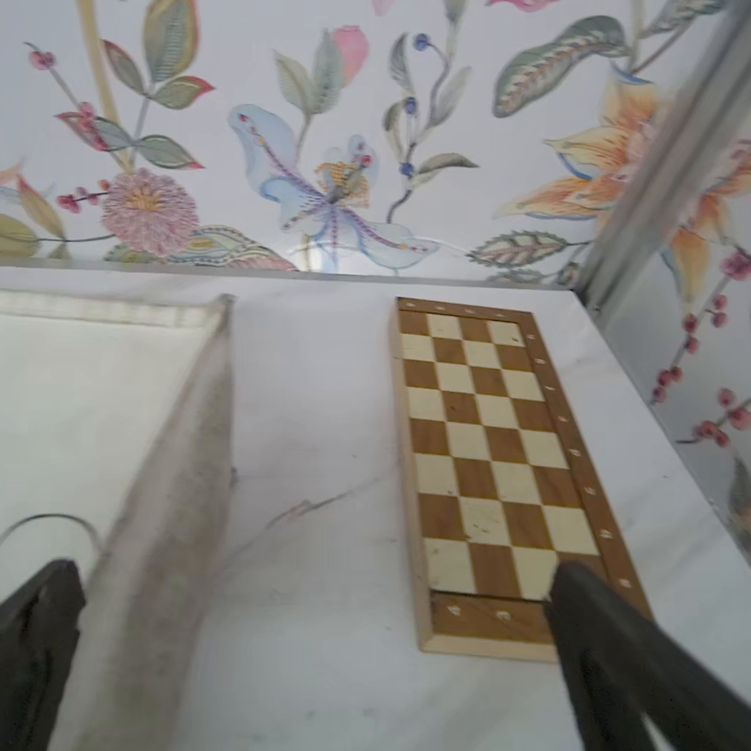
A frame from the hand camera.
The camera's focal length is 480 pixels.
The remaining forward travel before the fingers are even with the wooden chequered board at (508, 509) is 14.9 cm.
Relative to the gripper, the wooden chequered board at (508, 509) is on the right.
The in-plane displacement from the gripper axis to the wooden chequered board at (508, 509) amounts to 11.6 cm right and 13.8 cm down.
